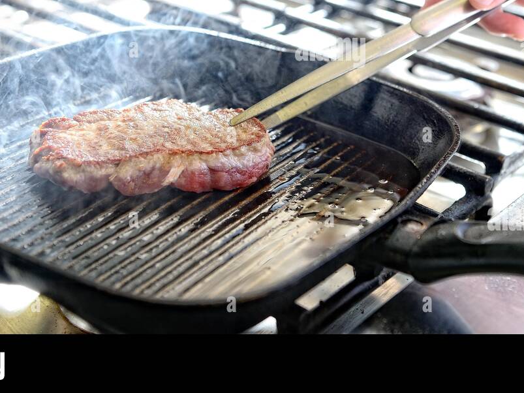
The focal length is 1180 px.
> What distance is the steak at (151,149) from the camera at in inches? Just the number.
26.7
> How far does the metal tongs lie from the point of view of this shot in inches? Just the number.
27.3
> Kindly provide the distance between the metal tongs at (389,50) and the steak at (151,149). Report lengths in inches. Just the number.
6.0
> Would you say pixel (215,253) lies more than 40 in from where the camera is? (yes/no)
no
> From where the camera is, is pixel (363,304) the more distant one compared to pixel (169,78)? (yes/no)
no
> Depth of pixel (130,229) from the viewer in inches? Just the number.
25.2
> If you measured straight from pixel (215,253) to pixel (130,229) with a ruler, what would you get in inches? Just the number.
2.0
> Distance between pixel (363,304) and pixel (169,78) please
Report lengths in inches. Just the number.
10.0
